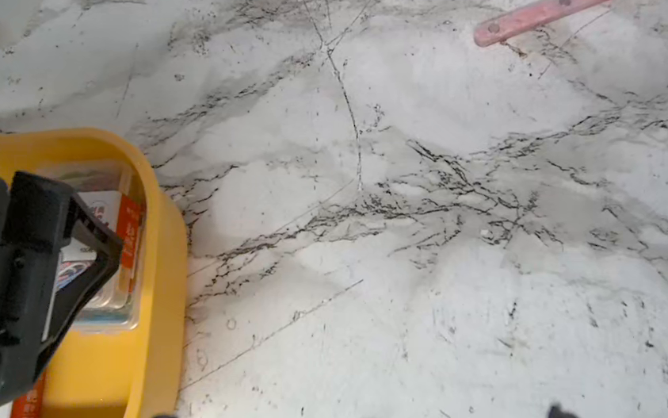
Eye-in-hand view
**Estimate how far from the lens pixel column 221, row 295 is. (in millimetres)**
312 mm

**Need to know if pixel column 276, row 30 is further from the camera than pixel column 110, row 411.**
Yes

**Which is the far one, pixel column 627, row 387 or pixel column 643, row 40?**
Pixel column 643, row 40

**What distance is pixel column 629, row 167 from the camera at? (in millimetres)**
291 mm

